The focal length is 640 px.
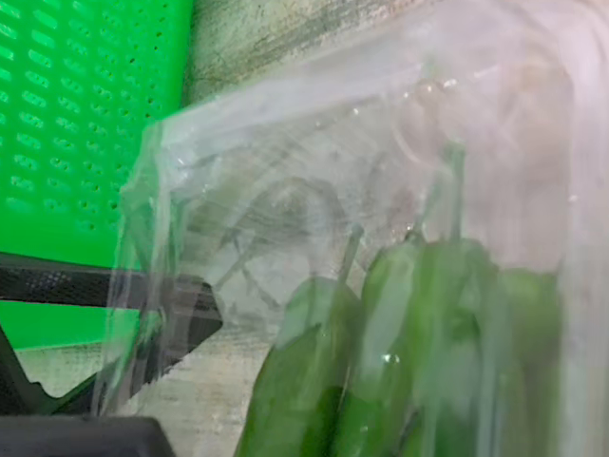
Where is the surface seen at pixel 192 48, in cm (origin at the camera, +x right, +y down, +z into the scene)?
(-4.8, -7.7, 34.2)

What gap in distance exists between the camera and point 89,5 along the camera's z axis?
291 millimetres

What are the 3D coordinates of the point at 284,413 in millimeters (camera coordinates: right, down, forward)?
(-4, 38, 139)

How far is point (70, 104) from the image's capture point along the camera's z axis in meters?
0.28

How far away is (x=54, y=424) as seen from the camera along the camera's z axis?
0.336 feet

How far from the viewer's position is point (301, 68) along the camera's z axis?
259mm

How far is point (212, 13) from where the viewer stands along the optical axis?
1.099 ft

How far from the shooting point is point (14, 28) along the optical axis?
0.26m

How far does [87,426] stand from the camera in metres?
0.10

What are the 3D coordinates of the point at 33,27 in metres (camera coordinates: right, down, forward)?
(-0.092, -0.064, 0.269)

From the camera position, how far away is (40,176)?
0.861 ft

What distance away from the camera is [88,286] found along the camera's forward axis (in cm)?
18.6
